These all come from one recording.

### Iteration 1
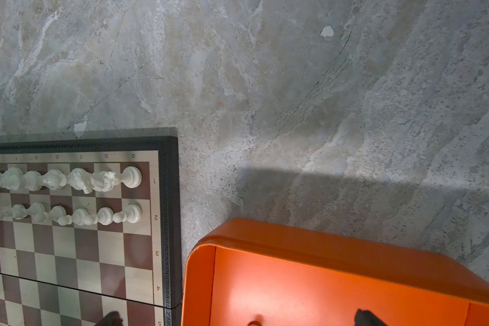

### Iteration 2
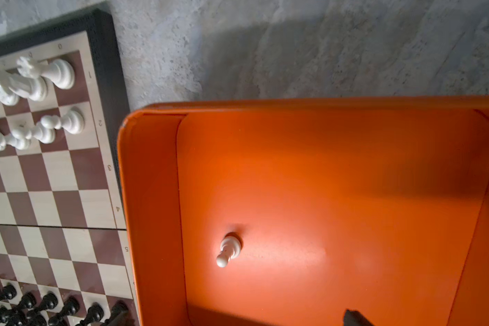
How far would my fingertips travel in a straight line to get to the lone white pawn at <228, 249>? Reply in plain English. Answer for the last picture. The lone white pawn at <228, 249> is located 7.2 centimeters from the end effector's fingertips.
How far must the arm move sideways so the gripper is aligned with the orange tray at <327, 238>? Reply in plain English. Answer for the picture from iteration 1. Taken left-right from the claw, the orange tray at <327, 238> is located 6.7 centimeters right.
